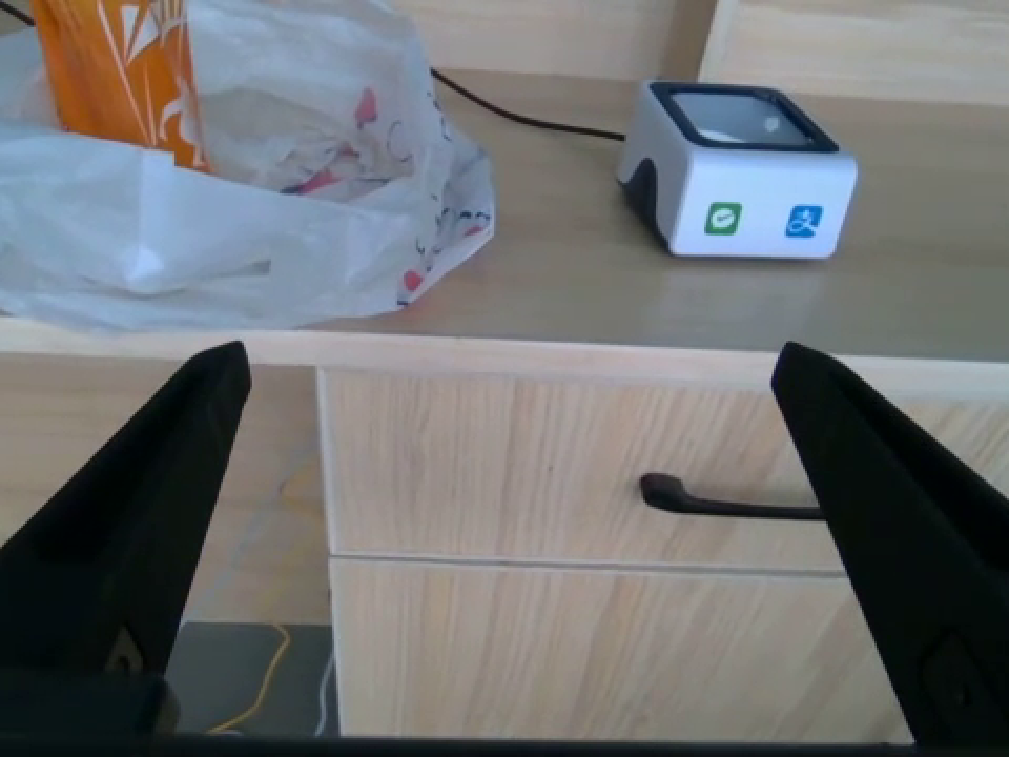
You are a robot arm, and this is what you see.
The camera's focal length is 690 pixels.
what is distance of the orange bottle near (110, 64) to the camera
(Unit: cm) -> about 27.9 centimetres
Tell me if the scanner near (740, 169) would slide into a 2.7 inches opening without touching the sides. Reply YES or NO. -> NO
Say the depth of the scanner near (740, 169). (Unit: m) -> about 0.346 metres
